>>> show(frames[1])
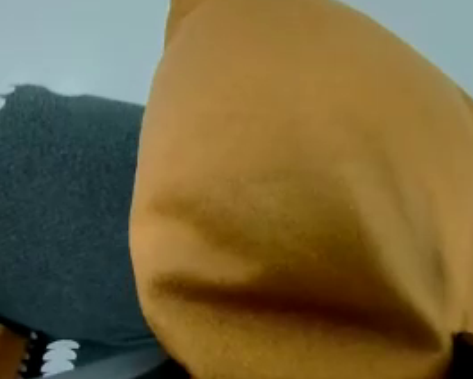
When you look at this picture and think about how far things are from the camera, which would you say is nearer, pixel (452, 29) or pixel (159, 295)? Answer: Pixel (159, 295)
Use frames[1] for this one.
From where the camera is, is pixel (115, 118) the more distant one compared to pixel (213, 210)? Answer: Yes
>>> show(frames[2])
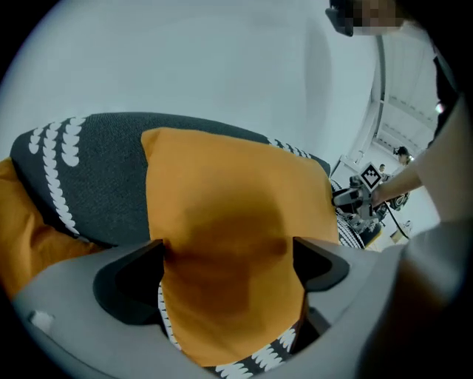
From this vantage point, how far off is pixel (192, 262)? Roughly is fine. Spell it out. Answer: Four inches
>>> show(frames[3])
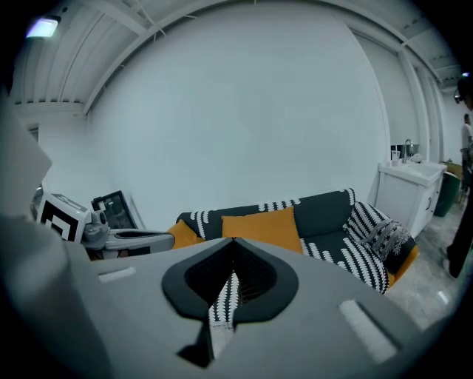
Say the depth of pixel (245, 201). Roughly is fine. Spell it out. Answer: Thirty-four inches
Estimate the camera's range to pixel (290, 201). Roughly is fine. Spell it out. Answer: Thirty inches
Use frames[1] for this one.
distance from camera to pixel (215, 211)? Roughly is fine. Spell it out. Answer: Three inches
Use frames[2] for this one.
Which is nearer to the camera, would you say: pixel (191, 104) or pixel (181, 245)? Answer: Pixel (181, 245)
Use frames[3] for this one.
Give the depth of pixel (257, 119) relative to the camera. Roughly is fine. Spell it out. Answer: Twenty-seven inches
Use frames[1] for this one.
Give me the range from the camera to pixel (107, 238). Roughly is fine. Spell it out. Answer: Ten inches
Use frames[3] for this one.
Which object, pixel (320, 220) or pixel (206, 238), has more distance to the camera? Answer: Pixel (206, 238)
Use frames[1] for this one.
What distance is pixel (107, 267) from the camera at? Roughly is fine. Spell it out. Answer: Ten inches
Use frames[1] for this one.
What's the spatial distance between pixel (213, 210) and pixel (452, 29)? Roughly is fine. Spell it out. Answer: Eighteen inches
